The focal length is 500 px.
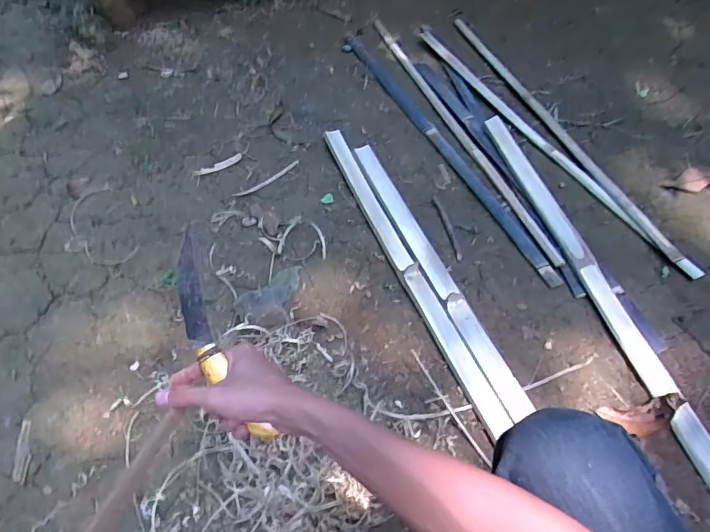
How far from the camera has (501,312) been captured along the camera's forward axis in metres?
0.921

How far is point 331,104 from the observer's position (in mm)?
1244

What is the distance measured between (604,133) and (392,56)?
560mm

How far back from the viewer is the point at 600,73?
127.8cm

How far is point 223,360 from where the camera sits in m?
0.485

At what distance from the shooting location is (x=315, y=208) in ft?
3.444

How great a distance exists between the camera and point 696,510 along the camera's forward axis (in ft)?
2.428

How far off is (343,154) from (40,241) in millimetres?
638

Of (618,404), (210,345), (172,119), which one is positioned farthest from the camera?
(172,119)

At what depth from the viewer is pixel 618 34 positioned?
1374 mm

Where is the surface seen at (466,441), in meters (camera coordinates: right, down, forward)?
(0.173, 0.272, 0.781)

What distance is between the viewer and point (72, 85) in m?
1.288

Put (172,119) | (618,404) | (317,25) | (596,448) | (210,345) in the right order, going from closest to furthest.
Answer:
1. (596,448)
2. (210,345)
3. (618,404)
4. (172,119)
5. (317,25)

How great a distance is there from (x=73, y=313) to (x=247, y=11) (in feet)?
3.295

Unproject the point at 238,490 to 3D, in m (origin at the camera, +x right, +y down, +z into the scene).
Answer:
(-0.164, 0.315, 0.709)

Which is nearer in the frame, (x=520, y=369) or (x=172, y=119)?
(x=520, y=369)

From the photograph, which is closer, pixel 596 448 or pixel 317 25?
pixel 596 448

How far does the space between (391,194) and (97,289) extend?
595 millimetres

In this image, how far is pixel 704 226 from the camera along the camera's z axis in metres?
1.014

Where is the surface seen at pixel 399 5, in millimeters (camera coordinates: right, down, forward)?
(128, -752, 1454)

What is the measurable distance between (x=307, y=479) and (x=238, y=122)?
2.693 ft

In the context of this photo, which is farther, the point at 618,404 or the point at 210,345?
the point at 618,404

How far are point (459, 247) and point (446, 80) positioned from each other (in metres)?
0.507
